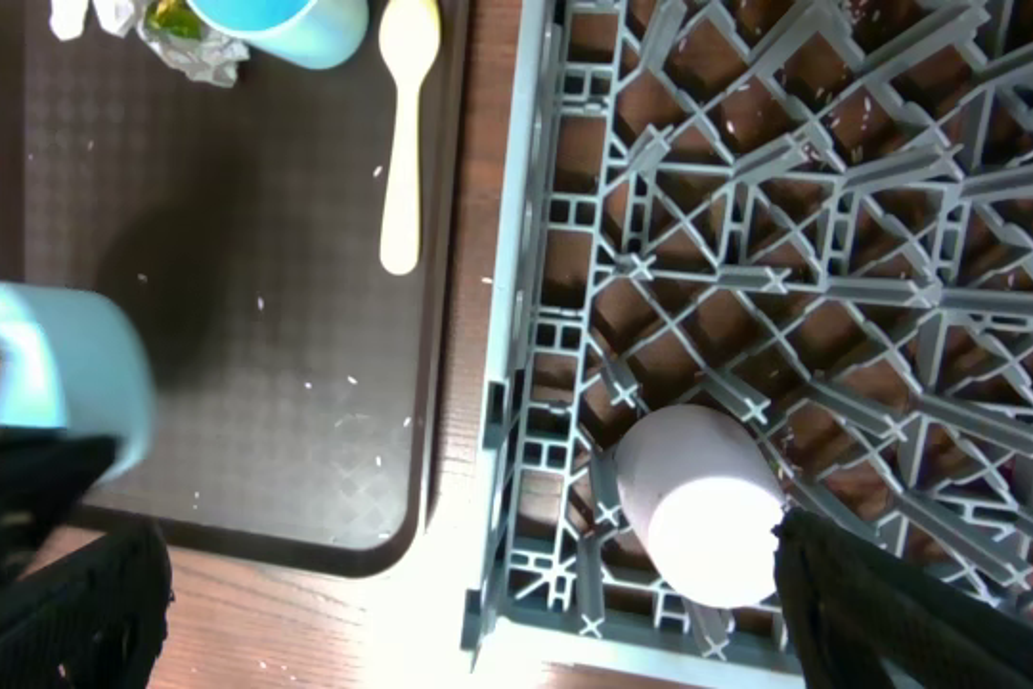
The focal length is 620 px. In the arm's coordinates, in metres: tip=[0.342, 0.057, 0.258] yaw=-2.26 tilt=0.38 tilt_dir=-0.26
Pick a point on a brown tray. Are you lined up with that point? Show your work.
Brown tray: pixel (190, 192)
Going straight down, the gripper lands at: (537, 366)
Offset right in the picture ≈ -0.214 m
Offset up in the picture ≈ 0.102 m
Picture right, in the arm's axes = (cos(yaw), sin(yaw)) = (cos(-2.26), sin(-2.26)) = (-0.636, -0.772)
Picture up, in the arm's axes = (-sin(yaw), cos(yaw)) = (0.772, -0.636)
Move = offset right · picture right + offset up · picture up = -0.214 · (-0.636, -0.772) + 0.102 · (0.772, -0.636) = (0.215, 0.100) m
New position = tip + move = (0.342, 0.057) + (0.215, 0.100) = (0.557, 0.157) m
Length of the move = √(0.215² + 0.100²) = 0.237 m
Lined up (within 0.02 m)? 0.237 ≥ 0.02, so no
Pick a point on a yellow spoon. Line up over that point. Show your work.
Yellow spoon: pixel (398, 249)
Going straight down, the gripper lands at: (537, 366)
Offset right in the picture ≈ -0.080 m
Offset up in the picture ≈ 0.066 m
Picture right, in the arm's axes = (cos(yaw), sin(yaw)) = (cos(-2.26), sin(-2.26)) = (-0.636, -0.772)
Picture up, in the arm's axes = (-sin(yaw), cos(yaw)) = (0.772, -0.636)
Move = offset right · picture right + offset up · picture up = -0.080 · (-0.636, -0.772) + 0.066 · (0.772, -0.636) = (0.102, 0.020) m
New position = tip + move = (0.342, 0.057) + (0.102, 0.020) = (0.444, 0.077) m
Length of the move = √(0.102² + 0.020²) = 0.104 m
Already lined up (within 0.02 m)? 0.104 ≥ 0.02, so no
